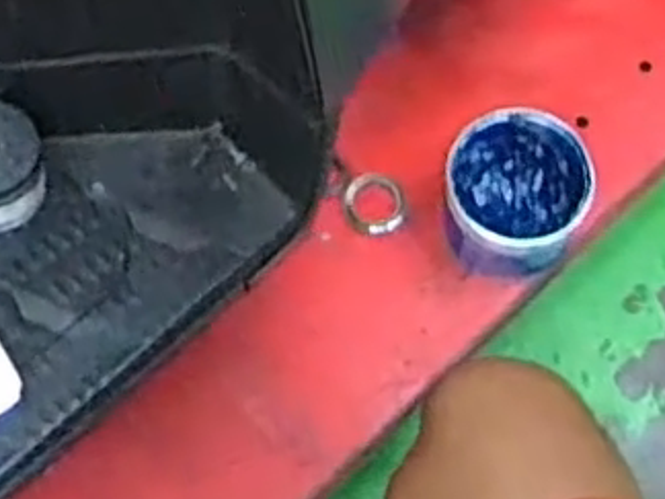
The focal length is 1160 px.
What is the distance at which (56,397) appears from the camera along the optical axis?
0.568m

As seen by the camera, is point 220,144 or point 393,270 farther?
point 393,270

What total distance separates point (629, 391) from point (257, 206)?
19.19 inches

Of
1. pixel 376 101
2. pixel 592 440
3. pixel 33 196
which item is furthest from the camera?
pixel 376 101

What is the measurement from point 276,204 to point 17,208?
5.23 inches

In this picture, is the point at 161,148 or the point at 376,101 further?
the point at 376,101

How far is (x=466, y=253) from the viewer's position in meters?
0.873

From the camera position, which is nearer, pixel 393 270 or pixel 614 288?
pixel 393 270

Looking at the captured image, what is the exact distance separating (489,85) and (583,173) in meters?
0.141

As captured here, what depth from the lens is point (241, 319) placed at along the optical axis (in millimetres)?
866

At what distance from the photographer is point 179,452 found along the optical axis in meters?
0.854

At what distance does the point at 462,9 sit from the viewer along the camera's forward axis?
0.900 meters

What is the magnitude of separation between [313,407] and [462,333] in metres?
0.124

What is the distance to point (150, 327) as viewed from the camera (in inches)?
23.40

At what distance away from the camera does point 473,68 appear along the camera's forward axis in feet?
3.020

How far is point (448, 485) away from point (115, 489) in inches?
10.51

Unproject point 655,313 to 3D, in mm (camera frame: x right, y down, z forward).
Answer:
(276, 54, 981)

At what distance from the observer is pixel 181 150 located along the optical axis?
0.637m

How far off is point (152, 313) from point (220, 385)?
0.273 m

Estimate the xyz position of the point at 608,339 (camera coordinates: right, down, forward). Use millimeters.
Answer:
(238, 78, 993)

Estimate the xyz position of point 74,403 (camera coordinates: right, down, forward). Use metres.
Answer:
(-0.125, 0.075, 0.570)

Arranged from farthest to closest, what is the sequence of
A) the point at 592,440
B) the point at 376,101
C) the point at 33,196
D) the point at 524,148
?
the point at 376,101
the point at 524,148
the point at 592,440
the point at 33,196

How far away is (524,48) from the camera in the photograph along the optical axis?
2.944ft
